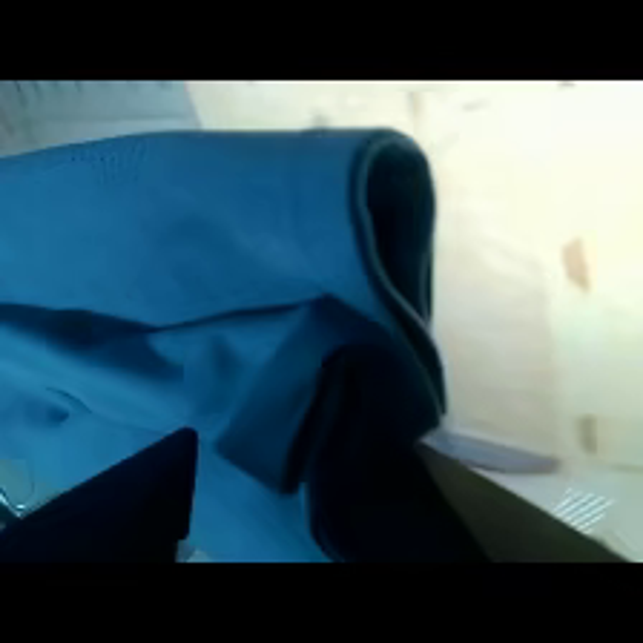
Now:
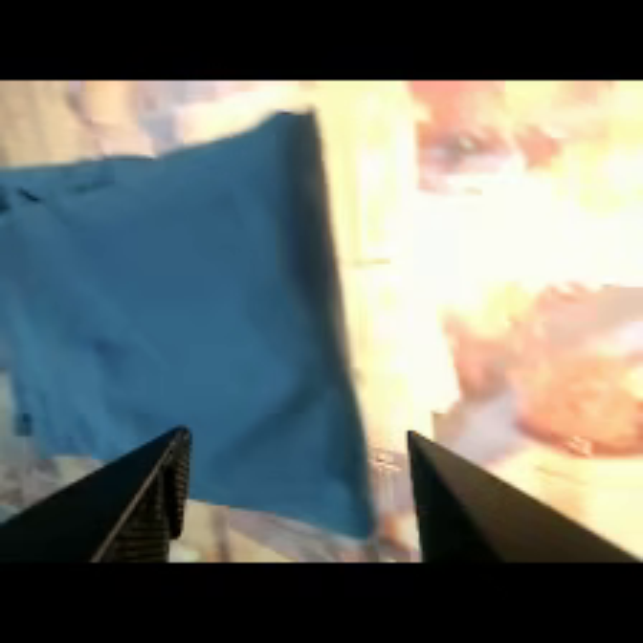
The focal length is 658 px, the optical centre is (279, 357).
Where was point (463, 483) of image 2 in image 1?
on the gripper
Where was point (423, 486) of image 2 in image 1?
on the gripper
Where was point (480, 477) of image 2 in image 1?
on the gripper
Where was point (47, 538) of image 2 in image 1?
on the gripper
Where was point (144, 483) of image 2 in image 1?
on the gripper
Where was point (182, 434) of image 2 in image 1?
on the gripper
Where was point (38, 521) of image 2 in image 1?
on the gripper
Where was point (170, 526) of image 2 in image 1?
on the gripper
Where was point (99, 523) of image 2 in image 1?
on the gripper
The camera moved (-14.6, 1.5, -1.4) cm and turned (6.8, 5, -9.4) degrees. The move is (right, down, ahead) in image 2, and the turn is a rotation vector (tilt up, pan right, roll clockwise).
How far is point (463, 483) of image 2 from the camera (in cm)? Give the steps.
Same point in image 1: it moves with the camera, so can't triangulate
Estimated depth ≈ 12.8 cm
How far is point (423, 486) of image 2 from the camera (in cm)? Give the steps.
Same point in image 1: it moves with the camera, so can't triangulate
Estimated depth ≈ 14.9 cm
